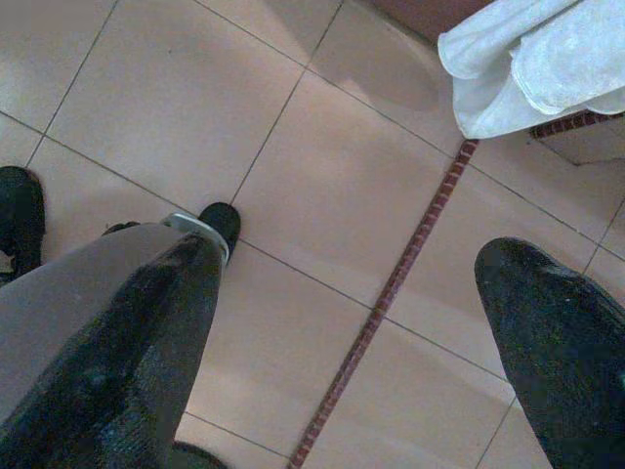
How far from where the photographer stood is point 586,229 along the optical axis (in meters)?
0.71

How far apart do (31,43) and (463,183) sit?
0.70m

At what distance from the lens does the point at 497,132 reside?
1.541ft

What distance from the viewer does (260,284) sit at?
64.6 cm

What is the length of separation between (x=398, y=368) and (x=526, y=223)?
0.34 metres

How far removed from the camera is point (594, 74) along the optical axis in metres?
0.30

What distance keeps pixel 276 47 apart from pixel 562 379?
633 millimetres

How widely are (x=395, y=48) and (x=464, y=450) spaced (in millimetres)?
723

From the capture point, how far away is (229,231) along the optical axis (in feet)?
2.05

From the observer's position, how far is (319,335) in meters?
0.67

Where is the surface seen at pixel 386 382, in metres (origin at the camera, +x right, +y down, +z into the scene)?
(0.130, 0.269, 0.692)

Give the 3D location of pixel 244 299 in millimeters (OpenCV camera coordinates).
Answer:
(-110, 114, 645)

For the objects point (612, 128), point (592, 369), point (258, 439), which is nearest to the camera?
point (592, 369)

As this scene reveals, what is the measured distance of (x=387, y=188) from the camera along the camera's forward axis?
657mm

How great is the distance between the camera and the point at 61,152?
0.59 meters

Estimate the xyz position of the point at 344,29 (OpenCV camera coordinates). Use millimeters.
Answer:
(50, -315, 620)

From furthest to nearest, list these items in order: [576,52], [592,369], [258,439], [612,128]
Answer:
1. [258,439]
2. [612,128]
3. [576,52]
4. [592,369]

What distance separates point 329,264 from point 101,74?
454 millimetres

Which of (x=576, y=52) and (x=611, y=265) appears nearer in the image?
(x=576, y=52)

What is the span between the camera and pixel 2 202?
585 millimetres

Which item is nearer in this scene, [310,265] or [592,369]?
[592,369]

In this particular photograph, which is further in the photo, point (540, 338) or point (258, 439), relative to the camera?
point (258, 439)

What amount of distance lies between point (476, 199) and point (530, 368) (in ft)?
2.17
